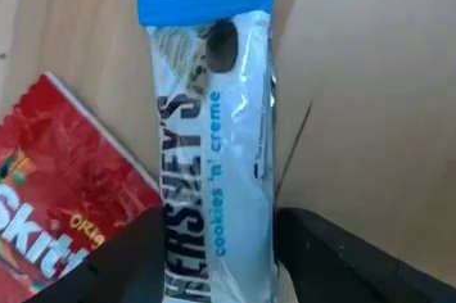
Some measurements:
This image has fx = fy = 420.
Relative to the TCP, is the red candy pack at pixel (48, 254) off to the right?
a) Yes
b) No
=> b
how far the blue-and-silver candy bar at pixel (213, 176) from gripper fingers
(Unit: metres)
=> 0.022 m.
